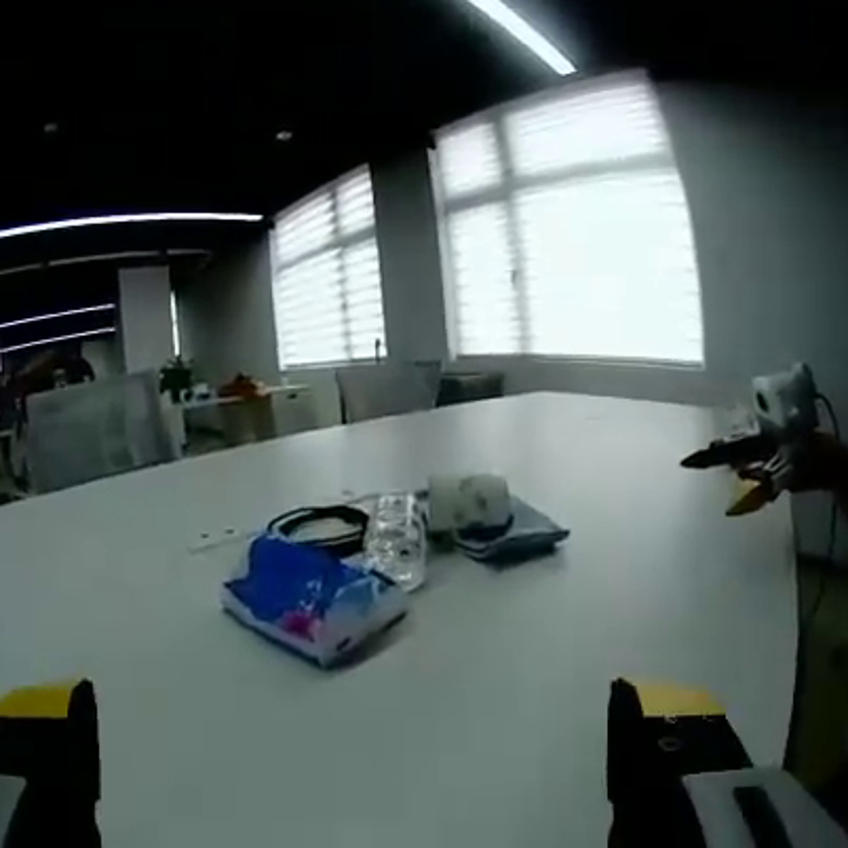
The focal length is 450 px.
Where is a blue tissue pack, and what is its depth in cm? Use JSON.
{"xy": [302, 598], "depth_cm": 30.4}
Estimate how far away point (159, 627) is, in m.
0.34
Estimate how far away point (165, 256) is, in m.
5.00
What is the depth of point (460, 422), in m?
1.20
